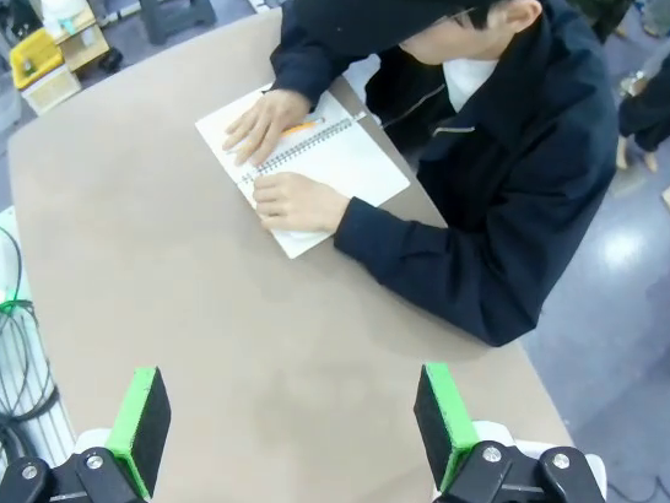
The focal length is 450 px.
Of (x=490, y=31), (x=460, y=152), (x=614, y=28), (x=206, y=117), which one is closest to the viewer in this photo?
(x=490, y=31)

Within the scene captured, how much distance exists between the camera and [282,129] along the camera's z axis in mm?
647

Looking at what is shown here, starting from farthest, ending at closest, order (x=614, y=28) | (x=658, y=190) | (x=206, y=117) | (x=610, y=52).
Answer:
(x=610, y=52) > (x=658, y=190) > (x=614, y=28) > (x=206, y=117)

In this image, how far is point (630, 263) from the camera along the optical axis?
1.533 metres

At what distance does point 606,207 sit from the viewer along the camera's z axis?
5.361 ft

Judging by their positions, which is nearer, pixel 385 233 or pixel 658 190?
pixel 385 233

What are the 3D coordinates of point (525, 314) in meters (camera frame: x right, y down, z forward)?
(0.233, 0.076, 0.507)

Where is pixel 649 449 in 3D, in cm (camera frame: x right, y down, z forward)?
(117.8, 72.5, 124.6)

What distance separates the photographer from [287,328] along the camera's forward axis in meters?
0.574

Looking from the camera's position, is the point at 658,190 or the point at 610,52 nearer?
the point at 658,190

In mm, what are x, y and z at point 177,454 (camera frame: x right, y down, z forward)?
(-202, 258, 505)

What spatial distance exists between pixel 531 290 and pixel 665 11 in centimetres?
263.0

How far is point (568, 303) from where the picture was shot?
147.1 centimetres

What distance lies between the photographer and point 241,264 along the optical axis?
61.2 centimetres

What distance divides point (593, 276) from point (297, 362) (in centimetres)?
141.4

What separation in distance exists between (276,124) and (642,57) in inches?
96.80

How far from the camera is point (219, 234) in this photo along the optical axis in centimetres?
63.1

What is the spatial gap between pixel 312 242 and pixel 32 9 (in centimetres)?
226.9

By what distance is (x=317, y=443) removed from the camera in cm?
51.3

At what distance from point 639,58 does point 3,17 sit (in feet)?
11.757

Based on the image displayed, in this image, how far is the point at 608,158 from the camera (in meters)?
0.433

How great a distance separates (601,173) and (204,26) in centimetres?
201.5

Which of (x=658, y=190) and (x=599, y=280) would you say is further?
(x=658, y=190)
